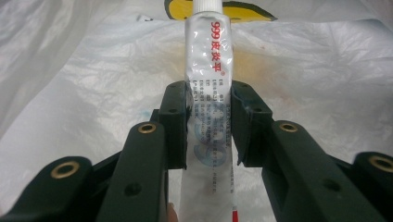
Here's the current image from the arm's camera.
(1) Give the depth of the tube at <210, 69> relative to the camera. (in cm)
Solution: 9.4 cm
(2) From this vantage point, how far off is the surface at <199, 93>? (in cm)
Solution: 9.8 cm
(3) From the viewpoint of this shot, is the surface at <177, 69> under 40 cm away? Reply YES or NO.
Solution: YES
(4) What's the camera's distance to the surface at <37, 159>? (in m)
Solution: 0.173 m
